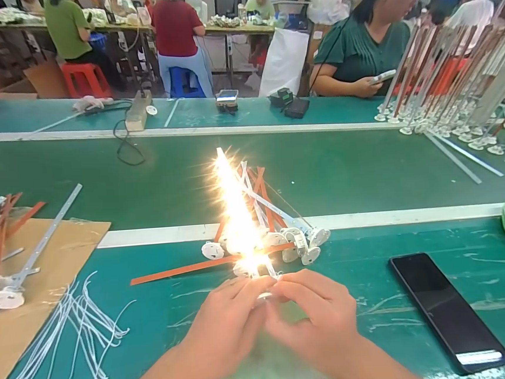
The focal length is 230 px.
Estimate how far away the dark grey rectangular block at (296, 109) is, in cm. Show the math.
Edge pixels: (284, 108), (308, 108)
Actual span ≈ 9.6 cm
Span in the image = 308 − 284 = 24 px
Depth = focal length × actual span / span in the image = 230 × 9.6 / 24 = 92.0 cm
